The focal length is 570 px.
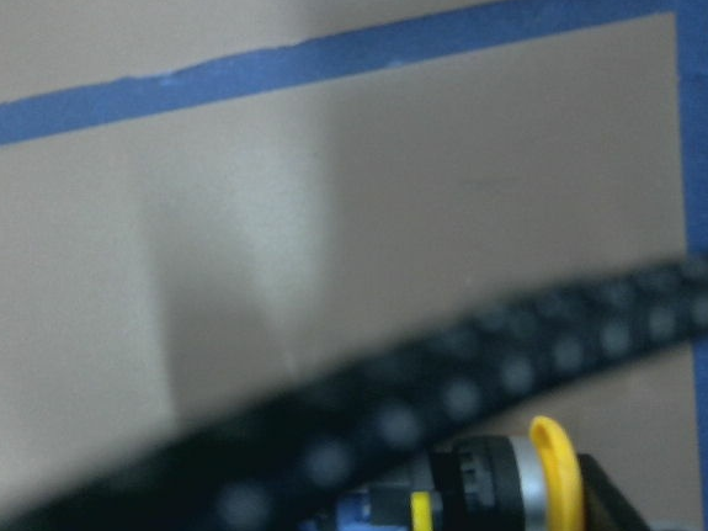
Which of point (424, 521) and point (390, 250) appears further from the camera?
point (390, 250)

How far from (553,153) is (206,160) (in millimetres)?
90

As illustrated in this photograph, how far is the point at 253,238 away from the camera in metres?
0.15

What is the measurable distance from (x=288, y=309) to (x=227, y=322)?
18mm

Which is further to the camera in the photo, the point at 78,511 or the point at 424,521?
the point at 78,511

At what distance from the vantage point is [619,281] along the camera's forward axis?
0.15 meters

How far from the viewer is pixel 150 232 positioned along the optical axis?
15.5 cm

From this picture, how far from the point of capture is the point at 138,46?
14.8 cm

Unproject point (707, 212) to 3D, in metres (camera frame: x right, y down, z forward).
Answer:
(0.092, -0.014, 0.147)

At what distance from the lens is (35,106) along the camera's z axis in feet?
0.50

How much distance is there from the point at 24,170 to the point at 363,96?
0.09 metres

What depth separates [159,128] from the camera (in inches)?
5.94

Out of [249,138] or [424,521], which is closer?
[424,521]

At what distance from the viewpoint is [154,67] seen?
148mm

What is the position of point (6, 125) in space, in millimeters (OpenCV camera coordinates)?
(-91, -37, 153)

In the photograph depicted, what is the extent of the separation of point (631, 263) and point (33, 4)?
16.8 cm

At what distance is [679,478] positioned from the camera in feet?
0.53

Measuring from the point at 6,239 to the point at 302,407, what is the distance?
0.305 feet

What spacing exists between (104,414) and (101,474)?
18 millimetres

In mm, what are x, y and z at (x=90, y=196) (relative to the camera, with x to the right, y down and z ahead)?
(-70, -18, 155)

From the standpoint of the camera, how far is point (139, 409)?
0.543 feet
